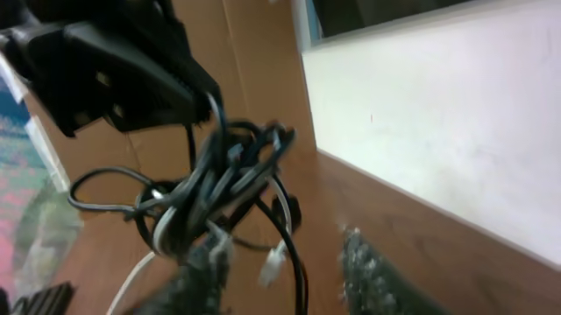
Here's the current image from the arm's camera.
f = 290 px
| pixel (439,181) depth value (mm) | 563 |
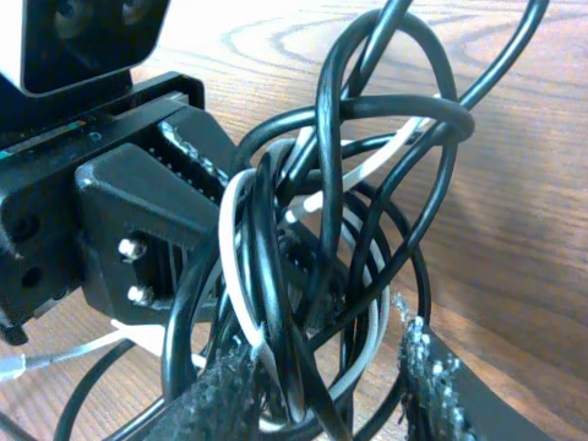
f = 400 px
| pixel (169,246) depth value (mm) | 125 |
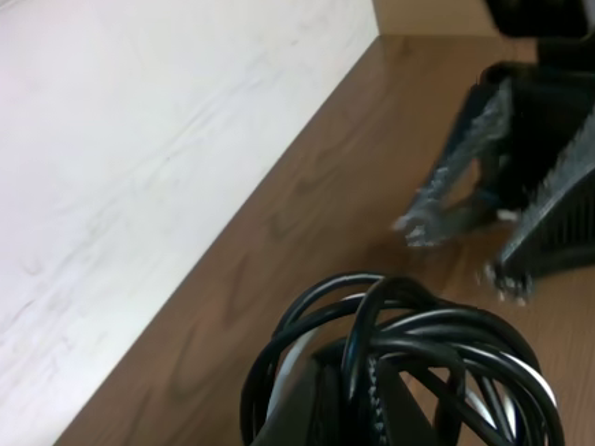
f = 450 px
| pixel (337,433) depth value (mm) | 79 |
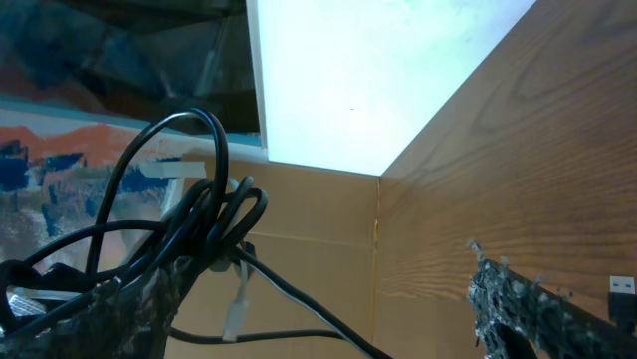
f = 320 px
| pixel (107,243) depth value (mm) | 873 |
